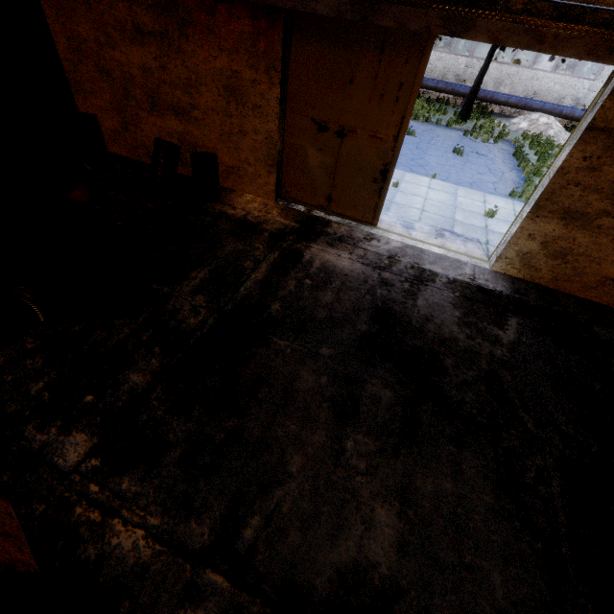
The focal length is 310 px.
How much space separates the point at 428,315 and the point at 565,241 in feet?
11.0

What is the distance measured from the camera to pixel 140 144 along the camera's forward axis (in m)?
8.66

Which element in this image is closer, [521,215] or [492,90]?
[521,215]

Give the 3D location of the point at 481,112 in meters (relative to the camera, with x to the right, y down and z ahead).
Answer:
(11.11, -12.40, 19.59)

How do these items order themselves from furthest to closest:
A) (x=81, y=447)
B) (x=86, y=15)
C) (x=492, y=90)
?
(x=492, y=90) → (x=86, y=15) → (x=81, y=447)

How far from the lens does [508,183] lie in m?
12.4

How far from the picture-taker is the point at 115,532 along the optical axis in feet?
10.0

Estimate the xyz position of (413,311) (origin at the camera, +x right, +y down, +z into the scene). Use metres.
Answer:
(2.02, 0.08, 5.84)

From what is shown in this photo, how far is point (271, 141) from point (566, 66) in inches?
1534

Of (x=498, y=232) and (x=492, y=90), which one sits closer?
(x=498, y=232)

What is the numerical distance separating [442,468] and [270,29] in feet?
26.1

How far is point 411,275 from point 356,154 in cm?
302

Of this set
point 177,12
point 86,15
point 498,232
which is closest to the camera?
point 177,12

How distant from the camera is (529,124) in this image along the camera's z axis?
18.8 metres

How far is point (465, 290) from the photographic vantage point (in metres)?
6.50

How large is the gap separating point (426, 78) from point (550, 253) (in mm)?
22287

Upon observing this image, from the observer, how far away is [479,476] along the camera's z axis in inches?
151

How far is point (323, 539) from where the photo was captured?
126 inches

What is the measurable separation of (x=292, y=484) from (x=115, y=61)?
32.5 feet

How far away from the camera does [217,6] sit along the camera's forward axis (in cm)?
593

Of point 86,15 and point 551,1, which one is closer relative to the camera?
point 551,1

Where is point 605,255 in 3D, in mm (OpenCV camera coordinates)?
(5974, -1026, 6137)

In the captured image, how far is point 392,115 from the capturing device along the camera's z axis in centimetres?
625
